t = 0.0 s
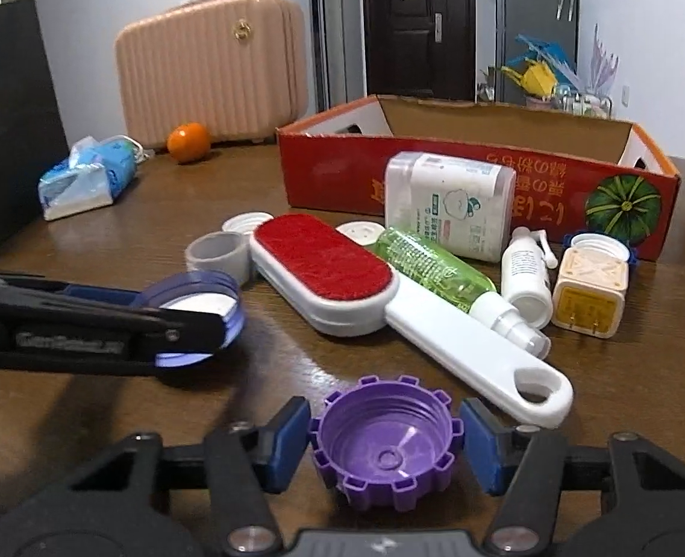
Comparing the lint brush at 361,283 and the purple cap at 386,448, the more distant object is the lint brush.
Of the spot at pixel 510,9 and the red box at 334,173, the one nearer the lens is the red box at 334,173.
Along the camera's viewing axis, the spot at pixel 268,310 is 27 centimetres out.
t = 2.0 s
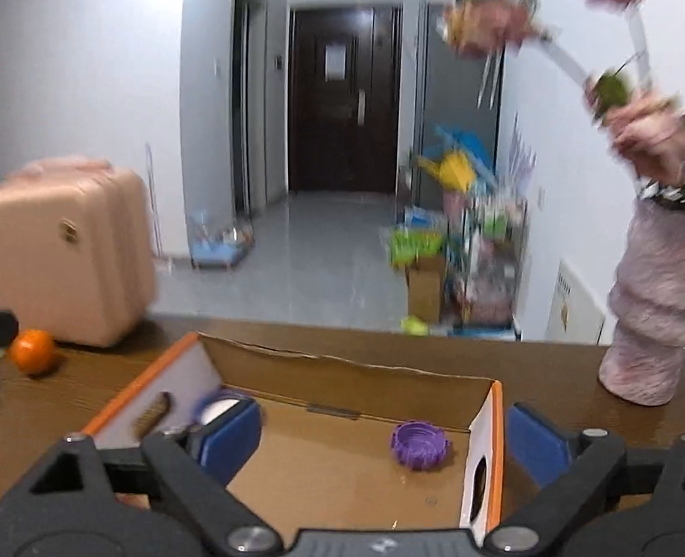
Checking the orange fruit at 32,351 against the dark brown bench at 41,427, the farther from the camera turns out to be the orange fruit.
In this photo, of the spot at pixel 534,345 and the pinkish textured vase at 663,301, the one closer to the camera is the pinkish textured vase at 663,301.
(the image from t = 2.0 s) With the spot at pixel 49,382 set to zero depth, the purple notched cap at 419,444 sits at -11 centimetres.
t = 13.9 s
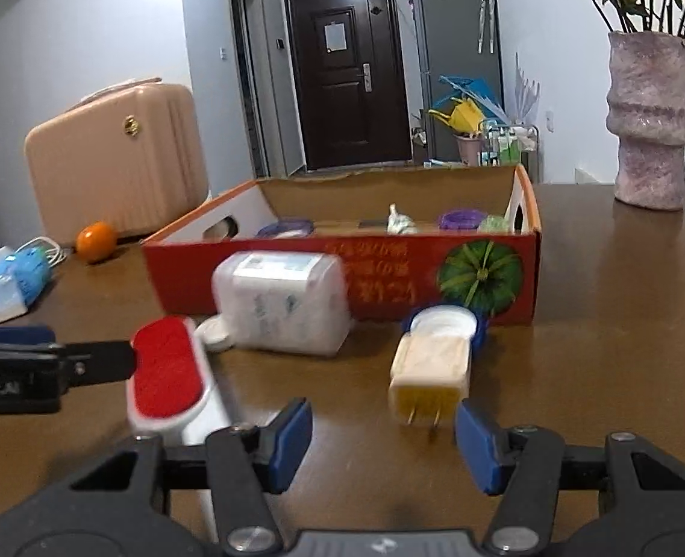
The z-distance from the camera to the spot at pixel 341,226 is 55 centimetres.
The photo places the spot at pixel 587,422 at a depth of 21 centimetres.
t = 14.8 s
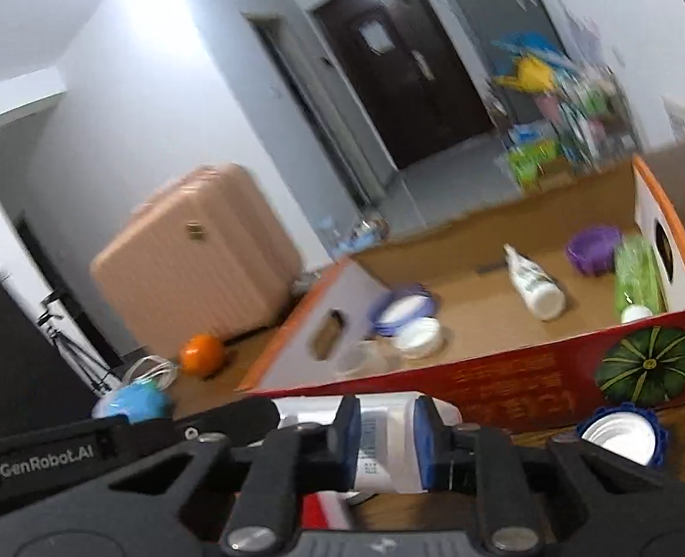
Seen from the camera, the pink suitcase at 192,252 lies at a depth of 61 centimetres.
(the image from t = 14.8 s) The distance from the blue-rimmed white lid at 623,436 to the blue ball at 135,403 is 56 centimetres.
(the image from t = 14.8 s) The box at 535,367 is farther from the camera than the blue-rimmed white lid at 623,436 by 4 centimetres.
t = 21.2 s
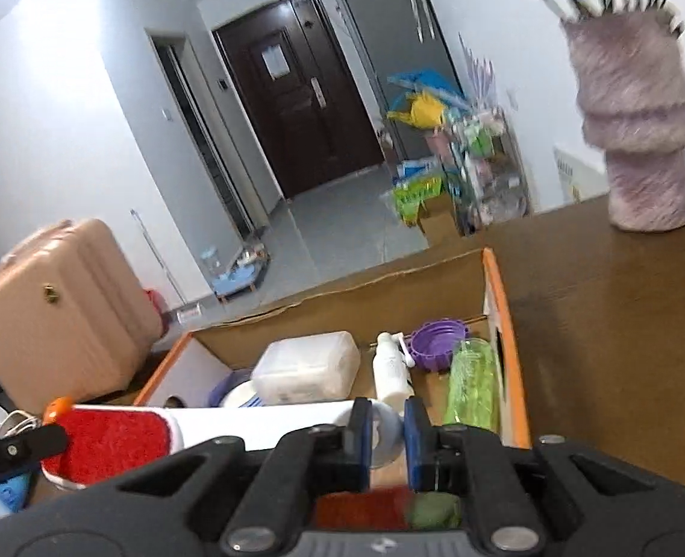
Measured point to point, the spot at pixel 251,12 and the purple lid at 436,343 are 483 centimetres apart.
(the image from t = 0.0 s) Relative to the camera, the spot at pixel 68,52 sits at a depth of 294 centimetres.
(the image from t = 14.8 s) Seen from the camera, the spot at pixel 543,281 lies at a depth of 33 centimetres.
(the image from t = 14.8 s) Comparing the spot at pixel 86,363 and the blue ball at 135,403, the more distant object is the spot at pixel 86,363.
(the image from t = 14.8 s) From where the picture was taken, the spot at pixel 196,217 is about 58 centimetres away.
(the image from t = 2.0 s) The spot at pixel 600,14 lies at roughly 100 centimetres from the camera.
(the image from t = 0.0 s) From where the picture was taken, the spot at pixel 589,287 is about 21 centimetres away.
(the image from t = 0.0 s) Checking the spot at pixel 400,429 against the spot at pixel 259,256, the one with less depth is the spot at pixel 400,429.
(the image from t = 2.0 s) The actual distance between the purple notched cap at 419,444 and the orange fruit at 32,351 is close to 51 centimetres.
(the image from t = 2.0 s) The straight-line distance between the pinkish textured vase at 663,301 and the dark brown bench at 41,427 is 72 centimetres.
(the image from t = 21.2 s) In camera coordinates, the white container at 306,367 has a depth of 38 centimetres.
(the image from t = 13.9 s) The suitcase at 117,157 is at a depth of 61 centimetres.
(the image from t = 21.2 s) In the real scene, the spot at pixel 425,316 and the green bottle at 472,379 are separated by 11 centimetres, point to point.
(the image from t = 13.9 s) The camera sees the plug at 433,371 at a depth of 22 centimetres.
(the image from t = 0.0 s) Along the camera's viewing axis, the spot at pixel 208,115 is 65 centimetres out.
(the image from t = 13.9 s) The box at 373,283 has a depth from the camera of 32 centimetres.
